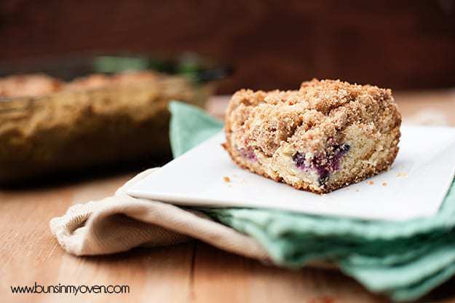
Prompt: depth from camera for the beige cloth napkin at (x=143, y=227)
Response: approximately 0.473 m

